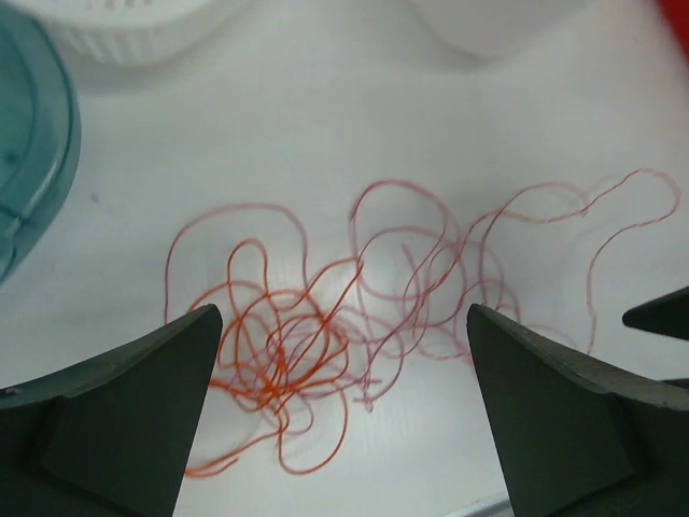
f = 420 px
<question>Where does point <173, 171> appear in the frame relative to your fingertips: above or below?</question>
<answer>In the frame, point <173, 171> is above the fingertips.</answer>
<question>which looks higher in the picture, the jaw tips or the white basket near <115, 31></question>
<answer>The white basket near <115, 31> is higher in the picture.</answer>
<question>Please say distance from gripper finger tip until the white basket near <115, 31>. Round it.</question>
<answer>Distance is 7 in.</answer>
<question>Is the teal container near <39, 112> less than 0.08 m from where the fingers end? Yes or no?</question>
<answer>No</answer>
